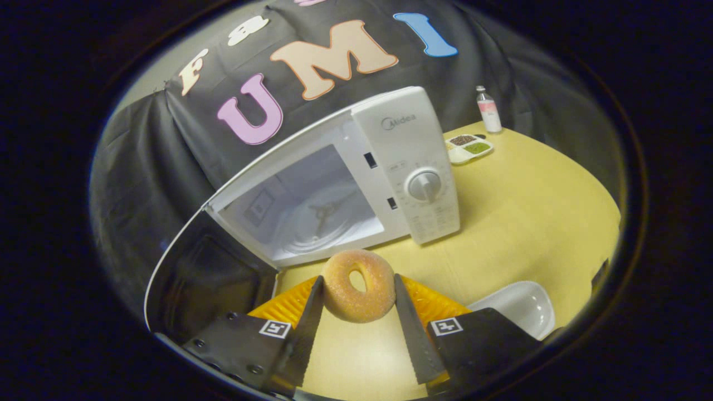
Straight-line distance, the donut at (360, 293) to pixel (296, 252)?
About 10.2 in
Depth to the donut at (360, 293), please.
About 4.7 in
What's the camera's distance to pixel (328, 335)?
About 8.2 in
